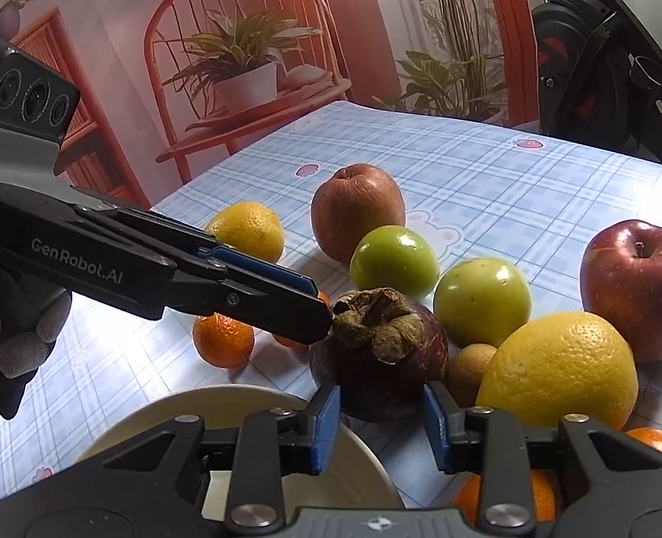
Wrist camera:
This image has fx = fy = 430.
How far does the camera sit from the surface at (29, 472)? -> Approximately 24.1 cm.
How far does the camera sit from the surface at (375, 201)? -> Approximately 26.6 cm.
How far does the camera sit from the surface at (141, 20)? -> Approximately 76.9 cm.
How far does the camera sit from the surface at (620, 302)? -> Approximately 15.0 cm.
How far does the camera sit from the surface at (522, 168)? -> Approximately 34.1 cm.
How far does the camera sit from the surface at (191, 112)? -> Approximately 91.3 cm.
